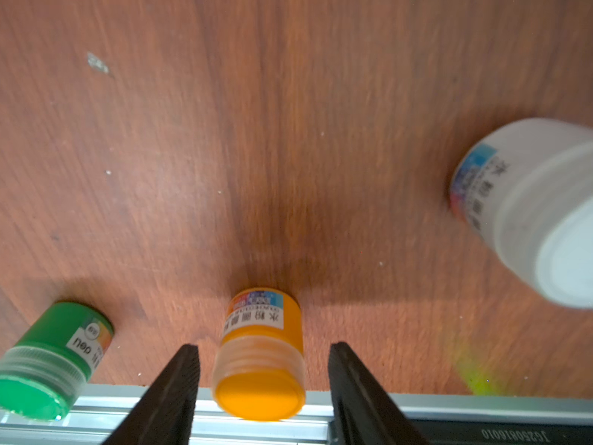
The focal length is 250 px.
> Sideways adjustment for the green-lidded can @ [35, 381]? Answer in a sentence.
The lateral offset of the green-lidded can @ [35, 381] from the gripper fingertips is 8.7 cm to the left.
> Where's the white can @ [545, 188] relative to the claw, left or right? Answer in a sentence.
Relative to the end effector, the white can @ [545, 188] falls on the right.
